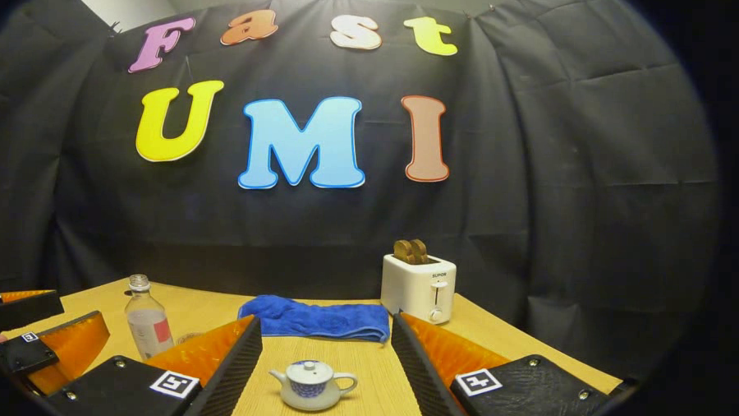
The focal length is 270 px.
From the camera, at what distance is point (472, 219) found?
813mm

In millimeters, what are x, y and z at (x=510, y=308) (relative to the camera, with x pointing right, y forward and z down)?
(457, 677, 348)

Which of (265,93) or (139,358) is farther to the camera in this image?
(265,93)

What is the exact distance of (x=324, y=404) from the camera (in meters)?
0.239

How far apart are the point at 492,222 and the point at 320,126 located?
0.632 m

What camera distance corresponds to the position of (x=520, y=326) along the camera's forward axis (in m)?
0.615

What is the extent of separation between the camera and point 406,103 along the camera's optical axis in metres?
0.791

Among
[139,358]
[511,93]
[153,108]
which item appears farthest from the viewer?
[511,93]

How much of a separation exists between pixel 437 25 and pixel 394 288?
119.2 centimetres

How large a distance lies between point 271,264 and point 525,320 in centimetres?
78.8

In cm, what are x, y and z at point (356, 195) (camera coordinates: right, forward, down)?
(-3.6, 74.8, -4.1)

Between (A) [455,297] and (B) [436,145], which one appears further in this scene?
(B) [436,145]

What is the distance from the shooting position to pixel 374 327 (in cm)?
48.9

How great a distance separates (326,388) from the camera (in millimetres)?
248

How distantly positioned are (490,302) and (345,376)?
64.8cm

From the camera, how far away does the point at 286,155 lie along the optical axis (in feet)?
2.328

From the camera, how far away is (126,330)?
311 millimetres

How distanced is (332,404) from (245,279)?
1.786 feet

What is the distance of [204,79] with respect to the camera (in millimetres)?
662

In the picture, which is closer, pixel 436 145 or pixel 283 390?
pixel 283 390

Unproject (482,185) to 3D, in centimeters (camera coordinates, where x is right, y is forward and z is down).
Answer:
(38.0, 81.0, -8.3)

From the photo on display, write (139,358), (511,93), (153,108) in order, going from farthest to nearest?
(511,93)
(153,108)
(139,358)

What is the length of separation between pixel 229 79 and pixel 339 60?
38.7 cm
